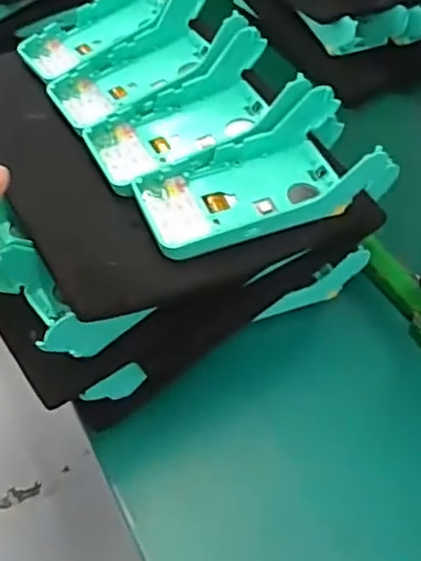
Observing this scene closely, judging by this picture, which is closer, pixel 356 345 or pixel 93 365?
pixel 93 365

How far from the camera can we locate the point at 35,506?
118.2 centimetres

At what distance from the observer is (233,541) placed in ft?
1.783

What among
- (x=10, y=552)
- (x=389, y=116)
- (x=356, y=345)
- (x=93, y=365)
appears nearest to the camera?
(x=93, y=365)

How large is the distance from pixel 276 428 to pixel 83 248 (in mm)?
246

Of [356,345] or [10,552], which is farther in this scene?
[10,552]

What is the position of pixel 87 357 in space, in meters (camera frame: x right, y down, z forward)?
(-0.084, 0.052, 0.426)

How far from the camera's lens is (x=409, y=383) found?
53.9 centimetres

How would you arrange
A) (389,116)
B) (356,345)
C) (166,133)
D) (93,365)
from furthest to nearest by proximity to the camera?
(389,116), (356,345), (166,133), (93,365)

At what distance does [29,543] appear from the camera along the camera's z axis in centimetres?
116.2

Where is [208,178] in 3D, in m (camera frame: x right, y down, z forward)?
(-0.002, -0.078, 0.470)

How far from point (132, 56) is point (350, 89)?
30.4 cm

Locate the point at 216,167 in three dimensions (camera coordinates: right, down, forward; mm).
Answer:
(4, -88, 477)

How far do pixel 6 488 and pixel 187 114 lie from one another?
0.932 meters

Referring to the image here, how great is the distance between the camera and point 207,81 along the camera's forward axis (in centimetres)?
51.9

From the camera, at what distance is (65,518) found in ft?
3.867

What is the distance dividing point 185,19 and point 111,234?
245 mm

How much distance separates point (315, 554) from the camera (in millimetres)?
534

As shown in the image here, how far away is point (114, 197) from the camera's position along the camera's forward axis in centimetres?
46.4

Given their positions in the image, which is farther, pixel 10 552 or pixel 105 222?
pixel 10 552

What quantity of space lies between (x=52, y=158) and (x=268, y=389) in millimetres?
272

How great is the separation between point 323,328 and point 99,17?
372 mm

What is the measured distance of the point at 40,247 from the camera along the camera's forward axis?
41.9cm
